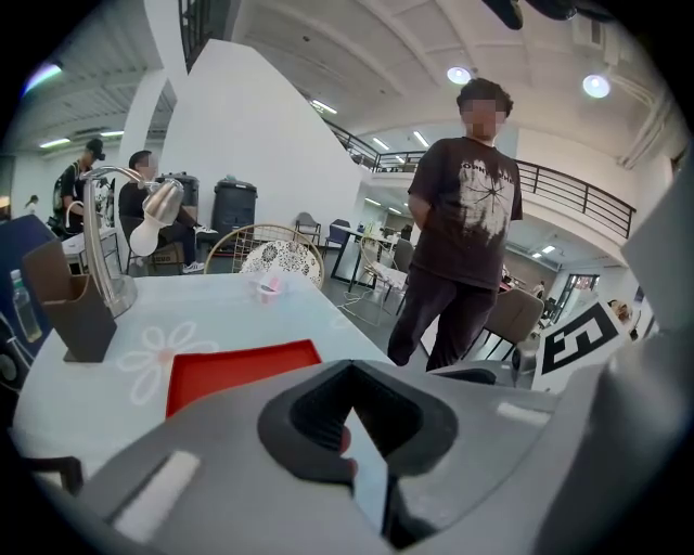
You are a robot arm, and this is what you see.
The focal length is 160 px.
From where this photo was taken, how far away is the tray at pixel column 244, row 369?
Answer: roughly 175 mm
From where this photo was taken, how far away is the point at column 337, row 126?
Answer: roughly 3769 mm
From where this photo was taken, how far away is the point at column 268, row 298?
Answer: roughly 314 mm
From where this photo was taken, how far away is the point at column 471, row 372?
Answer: roughly 142 mm
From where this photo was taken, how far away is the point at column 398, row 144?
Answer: roughly 4454 mm
